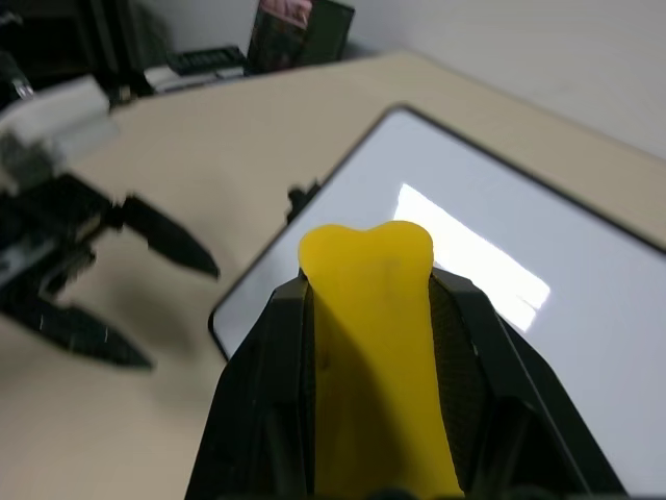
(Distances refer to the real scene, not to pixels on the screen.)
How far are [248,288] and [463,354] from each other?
0.208 meters

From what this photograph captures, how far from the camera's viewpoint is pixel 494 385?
6.2 cm

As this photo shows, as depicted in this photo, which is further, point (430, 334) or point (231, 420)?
point (430, 334)

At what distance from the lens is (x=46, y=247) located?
0.192 meters

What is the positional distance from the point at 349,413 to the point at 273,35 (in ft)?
2.976

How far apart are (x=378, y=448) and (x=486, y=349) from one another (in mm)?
35

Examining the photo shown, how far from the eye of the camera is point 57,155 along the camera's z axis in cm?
16.0

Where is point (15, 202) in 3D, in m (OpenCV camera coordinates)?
(-0.140, -0.021, 0.182)

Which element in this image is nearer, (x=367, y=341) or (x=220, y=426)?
(x=220, y=426)

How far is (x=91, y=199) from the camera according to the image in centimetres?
21.4

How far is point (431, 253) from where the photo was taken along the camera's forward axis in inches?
3.88

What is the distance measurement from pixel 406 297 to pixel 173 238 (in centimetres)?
18.6

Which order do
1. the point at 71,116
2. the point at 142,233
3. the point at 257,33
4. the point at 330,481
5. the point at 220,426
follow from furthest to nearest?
the point at 257,33 → the point at 142,233 → the point at 71,116 → the point at 330,481 → the point at 220,426

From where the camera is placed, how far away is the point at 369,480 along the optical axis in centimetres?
8.4

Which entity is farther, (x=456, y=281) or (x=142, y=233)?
(x=142, y=233)

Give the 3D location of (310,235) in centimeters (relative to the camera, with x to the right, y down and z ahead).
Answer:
(-0.4, -0.3, 10.0)

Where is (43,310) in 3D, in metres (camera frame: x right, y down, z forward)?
(-0.128, 0.028, 0.182)

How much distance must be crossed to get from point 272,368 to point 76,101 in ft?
0.482

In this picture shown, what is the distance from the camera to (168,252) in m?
0.249

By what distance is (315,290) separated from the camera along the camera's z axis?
9.5 centimetres

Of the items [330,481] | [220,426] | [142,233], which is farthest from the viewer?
[142,233]

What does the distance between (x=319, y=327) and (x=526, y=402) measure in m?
0.045

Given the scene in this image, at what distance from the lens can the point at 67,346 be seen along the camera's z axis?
18.3cm
